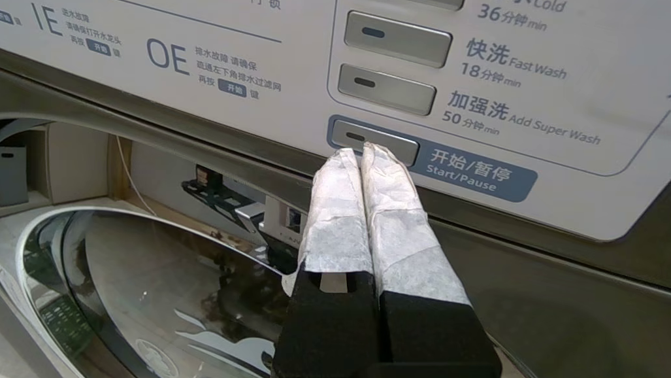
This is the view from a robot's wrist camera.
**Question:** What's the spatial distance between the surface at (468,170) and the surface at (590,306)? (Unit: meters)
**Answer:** 0.092

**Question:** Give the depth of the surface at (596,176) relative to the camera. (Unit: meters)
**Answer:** 0.157

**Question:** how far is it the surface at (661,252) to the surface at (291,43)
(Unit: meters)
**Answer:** 0.168

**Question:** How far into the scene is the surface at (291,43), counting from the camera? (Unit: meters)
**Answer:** 0.162

